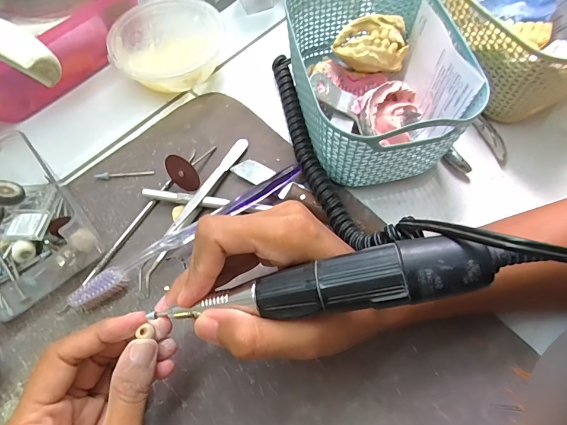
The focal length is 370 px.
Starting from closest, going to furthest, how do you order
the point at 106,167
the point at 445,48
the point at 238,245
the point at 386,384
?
the point at 238,245 → the point at 386,384 → the point at 445,48 → the point at 106,167

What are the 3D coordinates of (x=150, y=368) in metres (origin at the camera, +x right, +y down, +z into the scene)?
(-0.073, 0.086, 0.202)

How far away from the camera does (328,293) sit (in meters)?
0.167

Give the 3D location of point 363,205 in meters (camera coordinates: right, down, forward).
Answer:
(0.066, -0.006, 0.299)

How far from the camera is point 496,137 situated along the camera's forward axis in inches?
12.37

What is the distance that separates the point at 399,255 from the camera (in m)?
0.163

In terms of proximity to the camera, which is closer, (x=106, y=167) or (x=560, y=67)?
(x=560, y=67)

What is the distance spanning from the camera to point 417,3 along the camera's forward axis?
0.307 meters

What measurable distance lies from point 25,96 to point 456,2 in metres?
0.381

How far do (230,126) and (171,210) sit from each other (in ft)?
0.306

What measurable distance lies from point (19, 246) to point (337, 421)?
250mm

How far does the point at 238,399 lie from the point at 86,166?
0.227m

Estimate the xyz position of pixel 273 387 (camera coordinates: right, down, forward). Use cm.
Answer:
(-0.6, 11.5, 24.1)

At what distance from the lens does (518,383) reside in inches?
9.45

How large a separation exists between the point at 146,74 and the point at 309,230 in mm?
225

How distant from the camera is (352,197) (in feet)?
0.989

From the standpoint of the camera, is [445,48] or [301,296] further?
[445,48]

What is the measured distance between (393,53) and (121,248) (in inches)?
10.73

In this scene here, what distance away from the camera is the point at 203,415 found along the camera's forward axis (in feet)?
0.773

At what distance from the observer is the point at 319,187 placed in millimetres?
278

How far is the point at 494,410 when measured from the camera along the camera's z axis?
9.16 inches

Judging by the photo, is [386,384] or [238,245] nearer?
[238,245]

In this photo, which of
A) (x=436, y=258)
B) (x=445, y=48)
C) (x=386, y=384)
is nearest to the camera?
(x=436, y=258)
